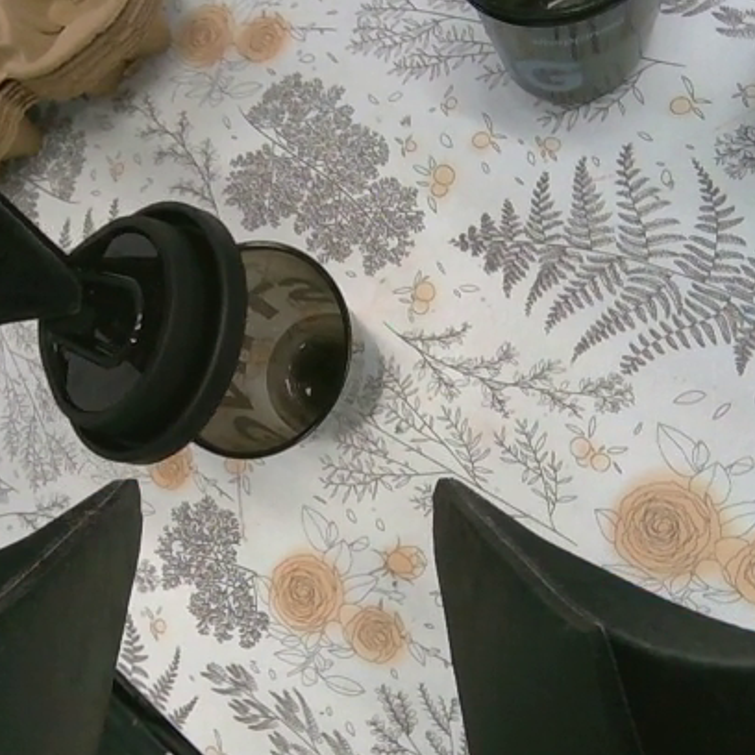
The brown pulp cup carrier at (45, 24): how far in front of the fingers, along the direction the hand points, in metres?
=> 0.373 metres.
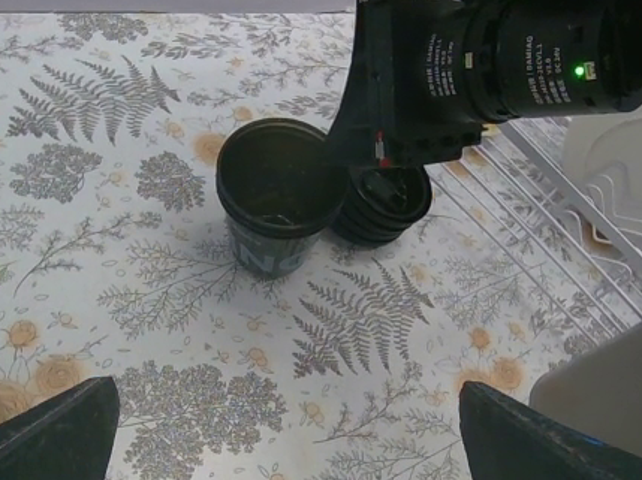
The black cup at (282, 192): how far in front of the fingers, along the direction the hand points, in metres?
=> 0.280 metres.
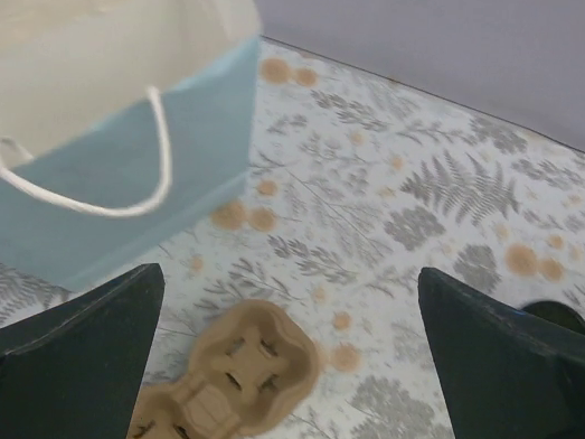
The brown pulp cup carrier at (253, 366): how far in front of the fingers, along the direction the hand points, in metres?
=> 0.086 metres.
